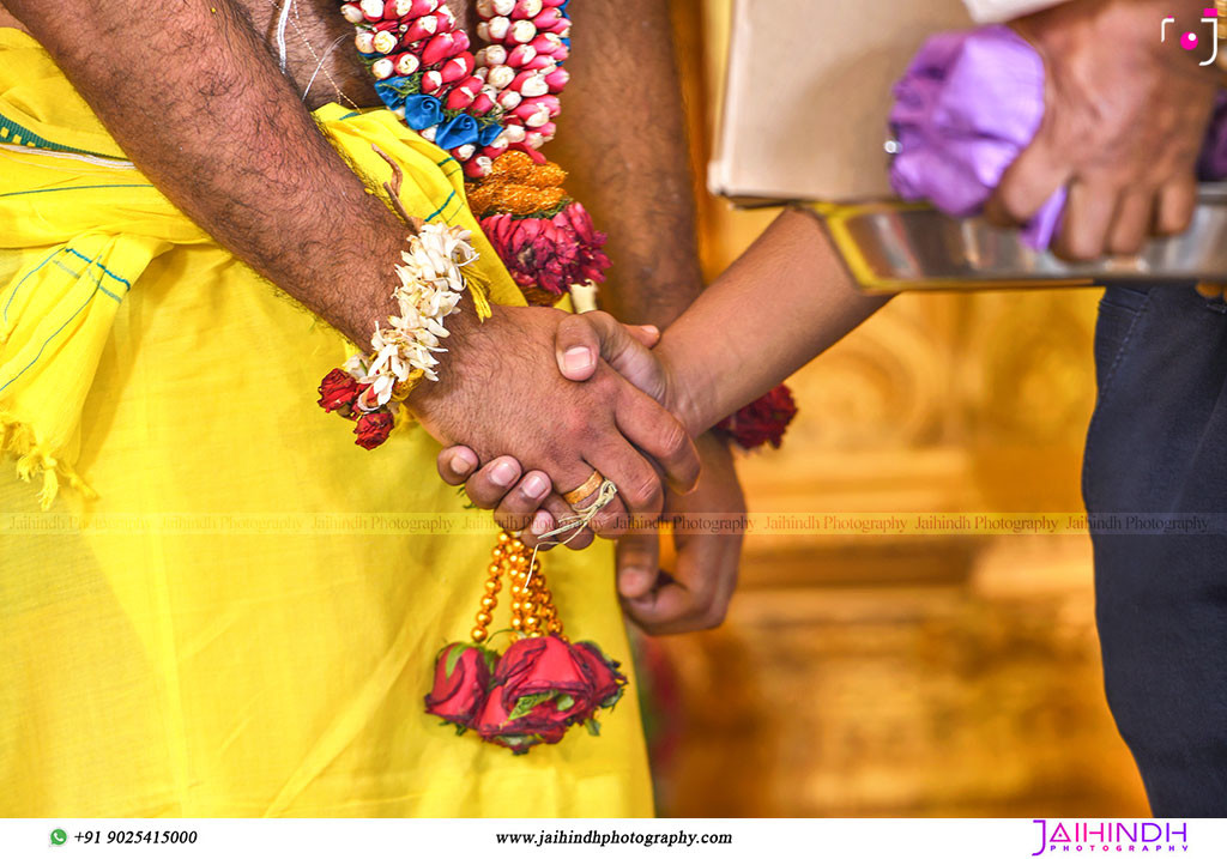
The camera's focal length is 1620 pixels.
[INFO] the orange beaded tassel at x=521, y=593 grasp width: 3.5 centimeters
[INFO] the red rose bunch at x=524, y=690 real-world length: 10.2 centimeters
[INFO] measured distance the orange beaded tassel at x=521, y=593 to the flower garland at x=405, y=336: 16.6 centimeters
